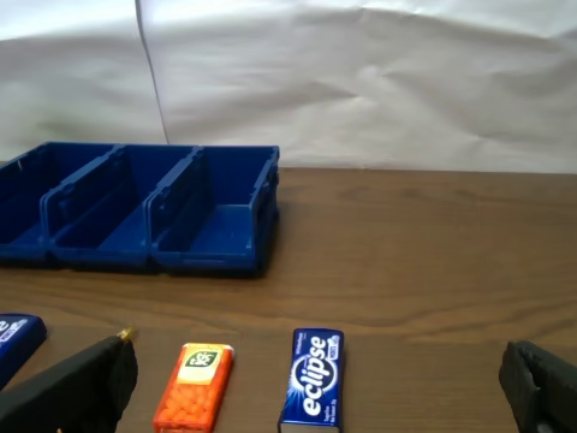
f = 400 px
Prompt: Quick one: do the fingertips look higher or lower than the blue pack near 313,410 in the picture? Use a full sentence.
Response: The fingertips are higher in the picture.

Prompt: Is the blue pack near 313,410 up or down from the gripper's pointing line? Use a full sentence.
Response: To aim directly at the blue pack near 313,410, the end effector must shift, in its own frame, down.

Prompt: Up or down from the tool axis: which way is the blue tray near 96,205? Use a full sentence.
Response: In the gripper's frame, pointing straight at the blue tray near 96,205 requires the gripper to move down.

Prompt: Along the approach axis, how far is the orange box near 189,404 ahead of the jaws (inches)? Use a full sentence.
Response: Projected onto the approach axis, the distance from the fingertips to the orange box near 189,404 comes to 4 inches.

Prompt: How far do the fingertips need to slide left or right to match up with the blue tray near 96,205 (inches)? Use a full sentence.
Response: The TCP must translate sideways to align with the blue tray, by 10 inches to the left.

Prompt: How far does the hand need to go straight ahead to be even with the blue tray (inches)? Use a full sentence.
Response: Along the gripper's pointing direction, the blue tray lies ahead of the fingertips by 12 inches.

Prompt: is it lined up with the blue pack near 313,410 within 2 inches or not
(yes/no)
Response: No.

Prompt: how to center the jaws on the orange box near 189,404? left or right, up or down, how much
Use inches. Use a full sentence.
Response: The lateral and vertical move bringing the gripper in line with the orange box near 189,404 is 3 inches to the left and 6 inches down.

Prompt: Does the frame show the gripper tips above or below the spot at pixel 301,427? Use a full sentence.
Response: The gripper tips appear above the spot at pixel 301,427 in the frame.

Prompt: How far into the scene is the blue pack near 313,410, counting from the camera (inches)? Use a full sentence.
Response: The blue pack near 313,410 is at a depth of 9 inches.

